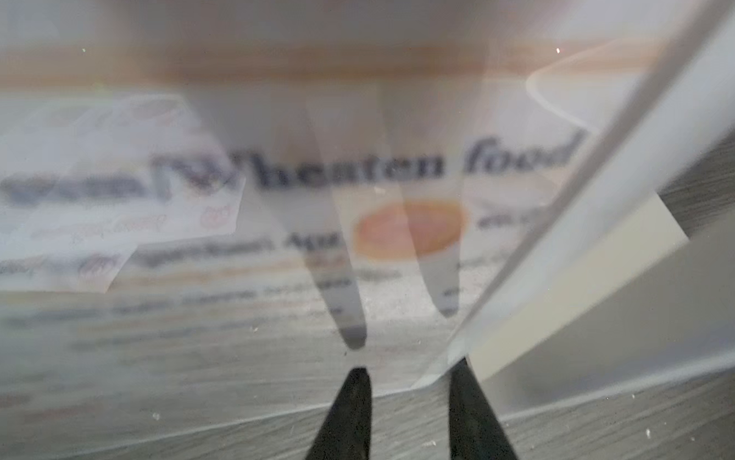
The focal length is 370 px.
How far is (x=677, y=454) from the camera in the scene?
0.20 metres

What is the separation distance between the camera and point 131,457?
7.36 inches

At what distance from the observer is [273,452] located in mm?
190

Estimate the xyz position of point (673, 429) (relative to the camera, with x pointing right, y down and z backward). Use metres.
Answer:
(0.167, 0.101, -0.199)

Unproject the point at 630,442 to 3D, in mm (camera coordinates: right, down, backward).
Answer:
(140, 105, -197)

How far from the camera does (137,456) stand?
0.19 m

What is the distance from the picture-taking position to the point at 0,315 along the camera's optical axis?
70mm

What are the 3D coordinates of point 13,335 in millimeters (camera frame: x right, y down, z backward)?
(-63, 17, -76)

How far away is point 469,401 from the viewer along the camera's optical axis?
0.273 feet

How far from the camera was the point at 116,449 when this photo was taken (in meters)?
0.19

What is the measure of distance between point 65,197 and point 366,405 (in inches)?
2.77

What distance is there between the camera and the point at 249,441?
7.47 inches

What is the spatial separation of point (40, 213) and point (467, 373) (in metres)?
0.09

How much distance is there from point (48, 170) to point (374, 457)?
0.18 m

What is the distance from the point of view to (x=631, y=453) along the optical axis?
19.6 centimetres
